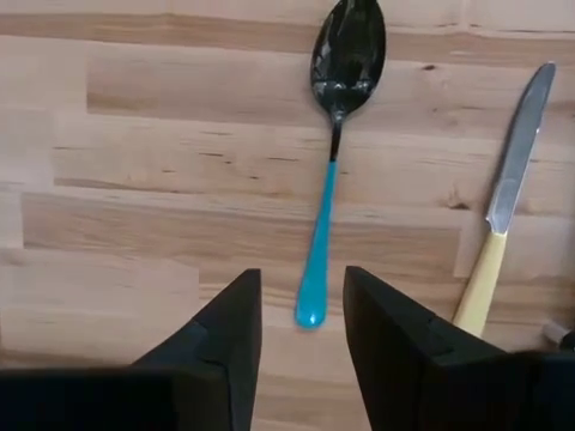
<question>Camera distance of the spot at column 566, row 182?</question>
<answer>about 25.9 centimetres</answer>
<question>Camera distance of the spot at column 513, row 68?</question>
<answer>about 24.6 centimetres</answer>
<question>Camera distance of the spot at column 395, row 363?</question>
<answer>about 7.1 centimetres</answer>
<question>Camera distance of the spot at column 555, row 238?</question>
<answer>about 26.5 centimetres</answer>
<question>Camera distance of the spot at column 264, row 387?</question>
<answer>about 27.5 centimetres</answer>
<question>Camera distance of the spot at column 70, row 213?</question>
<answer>about 24.9 centimetres</answer>
